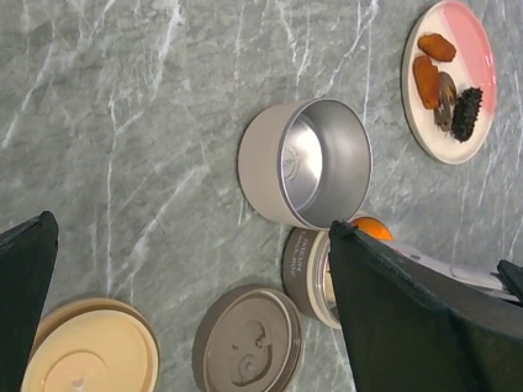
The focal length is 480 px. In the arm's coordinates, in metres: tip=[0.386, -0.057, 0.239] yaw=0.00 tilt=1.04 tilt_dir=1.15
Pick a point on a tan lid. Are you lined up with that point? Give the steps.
Tan lid: at (90, 379)
Going straight down, the gripper lands at: (21, 202)
Offset right in the image ≈ 0.050 m
Offset up in the image ≈ -0.132 m
Image right, in the arm's axes = (cos(yaw), sin(yaw)) = (cos(0.00), sin(0.00)) = (1.000, 0.000)
Image up, in the arm's axes = (-sin(yaw), cos(yaw)) = (0.000, 1.000)
Move = offset right * image right + offset up * image up = 0.050 * (1.000, 0.000) + (-0.132) * (0.000, 1.000) = (0.050, -0.132) m
Goal = tip + move = (0.386, -0.057) + (0.050, -0.132) = (0.436, -0.189) m
Length of the move = sqrt(0.050^2 + (-0.132)^2) = 0.141 m
Lined up (within 0.02 m)? 0.141 >= 0.02, so no
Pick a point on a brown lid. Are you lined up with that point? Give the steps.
Brown lid: at (249, 338)
Going straight down, the gripper lands at: (21, 202)
Offset right in the image ≈ 0.206 m
Offset up in the image ≈ -0.130 m
Image right, in the arm's axes = (cos(yaw), sin(yaw)) = (cos(0.00), sin(0.00)) = (1.000, 0.000)
Image up, in the arm's axes = (-sin(yaw), cos(yaw)) = (0.000, 1.000)
Move = offset right * image right + offset up * image up = 0.206 * (1.000, 0.000) + (-0.130) * (0.000, 1.000) = (0.206, -0.130) m
Goal = tip + move = (0.386, -0.057) + (0.206, -0.130) = (0.592, -0.187) m
Length of the move = sqrt(0.206^2 + (-0.130)^2) = 0.244 m
Lined up (within 0.02 m)? 0.244 >= 0.02, so no
